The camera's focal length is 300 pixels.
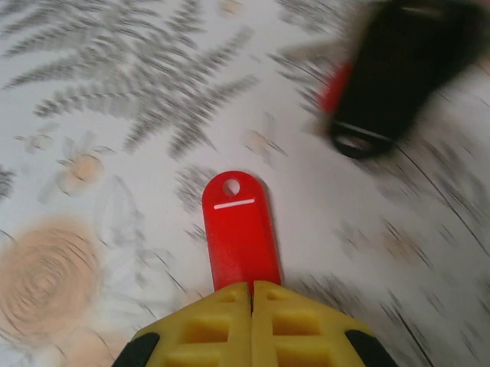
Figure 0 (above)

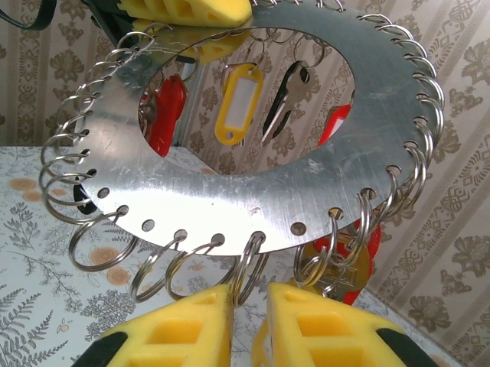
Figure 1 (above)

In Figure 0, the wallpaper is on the left.
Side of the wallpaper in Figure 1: right.
